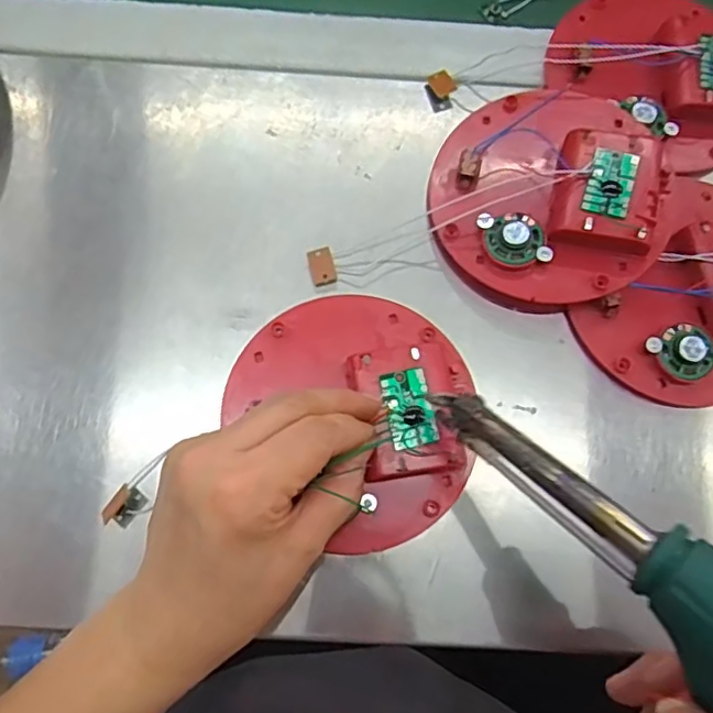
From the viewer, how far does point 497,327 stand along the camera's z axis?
1.119ft

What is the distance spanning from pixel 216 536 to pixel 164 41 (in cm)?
28.8

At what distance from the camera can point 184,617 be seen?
9.36 inches

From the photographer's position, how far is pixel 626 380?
0.325 meters

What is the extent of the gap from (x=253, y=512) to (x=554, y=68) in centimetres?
30.1

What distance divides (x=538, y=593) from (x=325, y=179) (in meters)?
0.264

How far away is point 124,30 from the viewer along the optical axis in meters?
0.368

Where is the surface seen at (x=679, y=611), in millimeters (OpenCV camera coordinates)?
(98, 77, 197)

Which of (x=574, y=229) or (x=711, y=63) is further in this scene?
(x=711, y=63)

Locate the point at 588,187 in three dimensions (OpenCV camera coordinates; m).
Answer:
(0.115, -0.084, 0.320)

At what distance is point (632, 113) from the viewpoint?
356 mm

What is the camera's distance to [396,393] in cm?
30.0

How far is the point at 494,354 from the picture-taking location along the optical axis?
33.6cm

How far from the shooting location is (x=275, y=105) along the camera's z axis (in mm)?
362

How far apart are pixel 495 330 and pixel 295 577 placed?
16.4cm

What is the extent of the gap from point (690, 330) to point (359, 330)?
0.546ft

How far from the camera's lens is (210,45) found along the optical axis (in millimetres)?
371

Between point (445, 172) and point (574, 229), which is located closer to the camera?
point (574, 229)

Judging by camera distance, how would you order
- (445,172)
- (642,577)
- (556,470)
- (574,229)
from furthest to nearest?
(445,172) > (574,229) > (556,470) > (642,577)

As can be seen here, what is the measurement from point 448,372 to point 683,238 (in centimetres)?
14.6

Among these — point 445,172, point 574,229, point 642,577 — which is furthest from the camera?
point 445,172

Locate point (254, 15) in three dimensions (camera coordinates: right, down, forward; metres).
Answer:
(-0.059, -0.198, 0.375)
